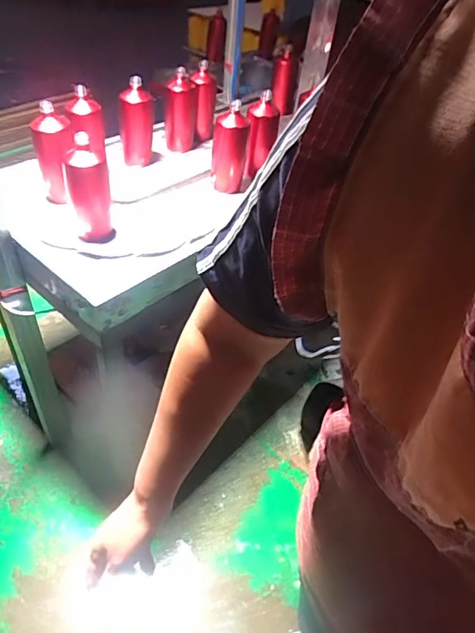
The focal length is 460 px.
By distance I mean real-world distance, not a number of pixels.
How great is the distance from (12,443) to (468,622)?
121.8cm

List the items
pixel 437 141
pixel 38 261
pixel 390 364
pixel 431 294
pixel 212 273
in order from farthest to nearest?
1. pixel 38 261
2. pixel 212 273
3. pixel 390 364
4. pixel 431 294
5. pixel 437 141

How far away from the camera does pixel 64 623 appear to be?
1.030m

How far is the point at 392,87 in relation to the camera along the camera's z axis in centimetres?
18.6

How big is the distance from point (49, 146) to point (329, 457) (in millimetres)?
813

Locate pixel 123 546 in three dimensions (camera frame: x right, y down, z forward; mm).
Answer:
(-117, 233, 481)

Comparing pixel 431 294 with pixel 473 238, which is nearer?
pixel 473 238

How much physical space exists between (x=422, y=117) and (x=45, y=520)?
1257 mm

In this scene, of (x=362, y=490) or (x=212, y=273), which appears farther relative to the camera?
(x=362, y=490)

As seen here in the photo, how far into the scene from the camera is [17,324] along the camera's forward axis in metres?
0.989

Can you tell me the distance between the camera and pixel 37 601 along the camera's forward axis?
1.044 meters

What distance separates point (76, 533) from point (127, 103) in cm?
104.8

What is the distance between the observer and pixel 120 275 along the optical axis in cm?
90.9

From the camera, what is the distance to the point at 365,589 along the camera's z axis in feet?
1.448

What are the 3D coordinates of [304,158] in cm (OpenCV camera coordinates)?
(3.0, -7.3, 21.0)

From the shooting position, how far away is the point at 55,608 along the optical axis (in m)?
1.044

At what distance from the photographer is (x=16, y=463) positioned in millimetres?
1242

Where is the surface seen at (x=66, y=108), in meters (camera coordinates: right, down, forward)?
(-0.362, -0.442, 0.947)

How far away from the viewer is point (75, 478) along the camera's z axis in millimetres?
1243

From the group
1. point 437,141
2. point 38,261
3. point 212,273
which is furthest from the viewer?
point 38,261

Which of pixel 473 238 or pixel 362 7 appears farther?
pixel 362 7

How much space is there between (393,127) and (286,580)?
118.1 centimetres

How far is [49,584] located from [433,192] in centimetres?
121.0
